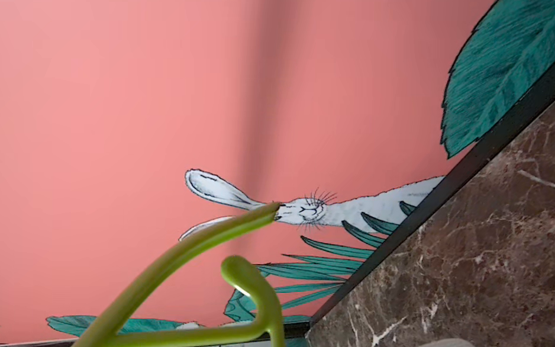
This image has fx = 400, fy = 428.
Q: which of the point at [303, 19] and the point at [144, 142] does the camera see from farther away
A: Farther: the point at [144, 142]
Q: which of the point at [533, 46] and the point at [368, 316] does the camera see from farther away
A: Farther: the point at [368, 316]
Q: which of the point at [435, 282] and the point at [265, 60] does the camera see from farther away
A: Farther: the point at [435, 282]
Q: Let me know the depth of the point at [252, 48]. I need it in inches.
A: Somewhere near 11.6 inches.
